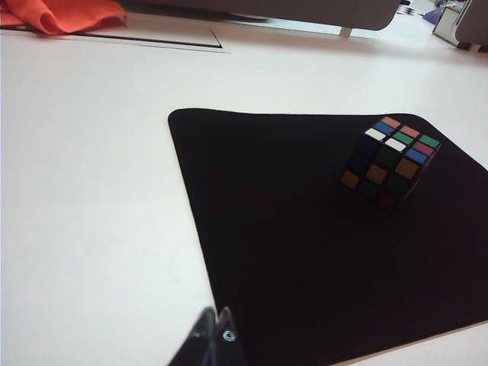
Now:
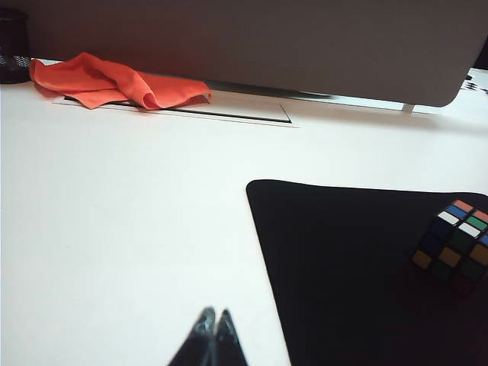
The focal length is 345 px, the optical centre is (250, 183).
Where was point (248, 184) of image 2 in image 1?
[170, 114]
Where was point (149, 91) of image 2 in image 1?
[47, 11]
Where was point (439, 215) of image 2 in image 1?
[366, 132]
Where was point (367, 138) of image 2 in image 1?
[304, 63]
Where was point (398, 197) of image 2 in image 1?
[331, 121]
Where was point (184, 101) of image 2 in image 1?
[93, 23]
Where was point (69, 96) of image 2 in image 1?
out of view
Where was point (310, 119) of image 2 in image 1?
[243, 44]
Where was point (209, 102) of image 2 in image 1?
[125, 25]
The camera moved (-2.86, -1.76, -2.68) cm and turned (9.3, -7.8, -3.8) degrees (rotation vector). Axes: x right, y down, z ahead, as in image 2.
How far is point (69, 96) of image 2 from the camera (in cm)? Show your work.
In image 1: out of view, so can't triangulate
Depth ≈ 55.1 cm
